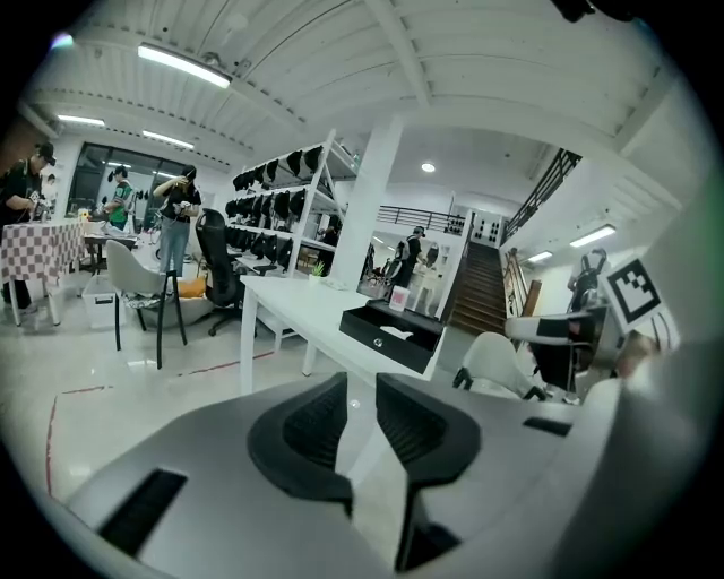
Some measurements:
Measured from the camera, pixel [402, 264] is 3.168 m away.
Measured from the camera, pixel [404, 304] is 0.572 m away.
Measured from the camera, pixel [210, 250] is 1.189 m away.
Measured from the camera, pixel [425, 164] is 5.265 m away.
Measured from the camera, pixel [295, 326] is 0.482 m away.
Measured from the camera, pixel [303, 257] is 5.984 m away.
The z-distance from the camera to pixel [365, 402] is 1.168 m.
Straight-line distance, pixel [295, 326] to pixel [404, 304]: 0.357 m.
